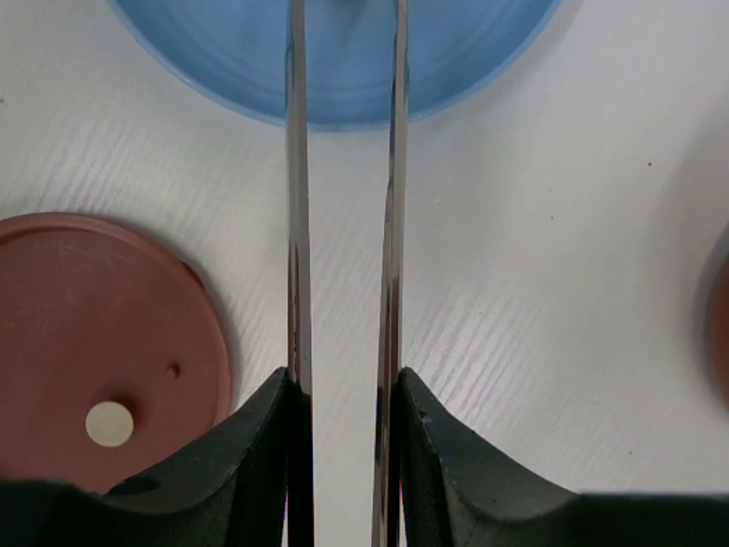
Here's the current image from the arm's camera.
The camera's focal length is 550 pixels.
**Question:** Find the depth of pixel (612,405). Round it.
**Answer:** 10 in

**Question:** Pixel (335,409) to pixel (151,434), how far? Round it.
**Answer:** 3 in

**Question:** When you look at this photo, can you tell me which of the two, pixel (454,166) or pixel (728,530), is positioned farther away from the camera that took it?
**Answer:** pixel (454,166)

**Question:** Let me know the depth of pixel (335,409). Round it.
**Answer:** 10 in

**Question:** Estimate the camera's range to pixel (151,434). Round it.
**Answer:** 10 in

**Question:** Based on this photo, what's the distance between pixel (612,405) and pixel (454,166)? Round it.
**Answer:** 5 in

